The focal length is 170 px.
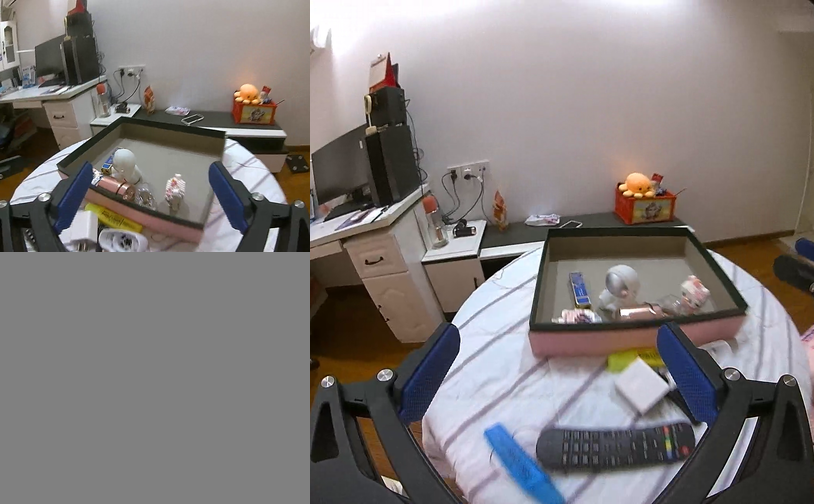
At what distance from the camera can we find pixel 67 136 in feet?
3.800

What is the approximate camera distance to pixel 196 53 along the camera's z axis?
1.179 m

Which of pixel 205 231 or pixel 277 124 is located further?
pixel 277 124

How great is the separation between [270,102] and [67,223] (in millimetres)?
1383

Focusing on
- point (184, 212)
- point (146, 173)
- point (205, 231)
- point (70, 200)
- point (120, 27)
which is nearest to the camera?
point (70, 200)

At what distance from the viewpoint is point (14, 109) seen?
1691mm

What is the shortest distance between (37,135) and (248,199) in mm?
2609

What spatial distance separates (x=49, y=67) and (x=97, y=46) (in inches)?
21.75

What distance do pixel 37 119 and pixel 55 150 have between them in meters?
0.806

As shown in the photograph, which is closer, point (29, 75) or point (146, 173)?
point (146, 173)

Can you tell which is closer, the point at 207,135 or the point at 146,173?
the point at 146,173

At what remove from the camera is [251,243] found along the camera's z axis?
0.043m

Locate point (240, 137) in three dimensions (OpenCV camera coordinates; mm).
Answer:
(565, 81, 1001)

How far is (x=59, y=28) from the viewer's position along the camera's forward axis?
1309 millimetres

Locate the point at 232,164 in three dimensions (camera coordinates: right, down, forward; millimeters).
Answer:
(169, 84, 329)

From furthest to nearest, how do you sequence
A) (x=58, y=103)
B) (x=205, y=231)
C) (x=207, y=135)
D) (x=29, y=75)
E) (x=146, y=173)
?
(x=29, y=75) → (x=58, y=103) → (x=207, y=135) → (x=146, y=173) → (x=205, y=231)

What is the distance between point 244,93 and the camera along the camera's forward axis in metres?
1.047

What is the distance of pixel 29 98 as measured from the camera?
1081mm

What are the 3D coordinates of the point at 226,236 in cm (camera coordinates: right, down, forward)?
(10.5, 16.3, 18.9)

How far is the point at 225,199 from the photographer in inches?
3.23

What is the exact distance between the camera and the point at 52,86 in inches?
51.36

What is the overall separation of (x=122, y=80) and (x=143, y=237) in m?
1.380

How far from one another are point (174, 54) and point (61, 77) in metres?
1.113
